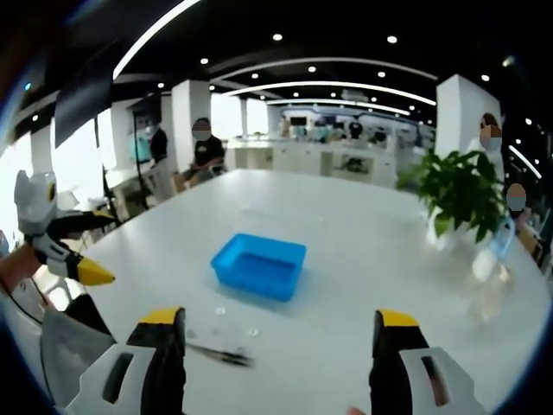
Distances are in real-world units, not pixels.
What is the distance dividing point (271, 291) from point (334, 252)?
0.205m

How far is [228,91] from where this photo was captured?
3961 millimetres

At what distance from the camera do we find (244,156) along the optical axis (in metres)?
3.302

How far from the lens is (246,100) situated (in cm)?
456.2

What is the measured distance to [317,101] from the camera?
181.38 inches

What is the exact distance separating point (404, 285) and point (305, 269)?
0.241 metres

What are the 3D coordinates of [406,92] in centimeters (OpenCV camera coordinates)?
(302.7, -307.2, 271.7)

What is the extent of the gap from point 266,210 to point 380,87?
450.4 cm

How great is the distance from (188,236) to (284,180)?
0.628m

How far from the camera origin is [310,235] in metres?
0.517

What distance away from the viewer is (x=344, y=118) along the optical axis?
181.89 inches

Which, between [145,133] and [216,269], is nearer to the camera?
[216,269]

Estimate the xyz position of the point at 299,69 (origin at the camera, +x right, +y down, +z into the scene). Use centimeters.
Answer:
(45.9, -339.0, 303.8)

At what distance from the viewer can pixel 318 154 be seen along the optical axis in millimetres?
2481

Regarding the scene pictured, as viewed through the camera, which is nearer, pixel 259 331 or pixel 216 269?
pixel 259 331

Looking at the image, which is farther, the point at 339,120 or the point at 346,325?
the point at 339,120

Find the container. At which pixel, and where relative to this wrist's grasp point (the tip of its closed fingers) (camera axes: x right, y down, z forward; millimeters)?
(259, 264), offset (-48, 36, 286)

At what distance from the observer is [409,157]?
1.838 metres
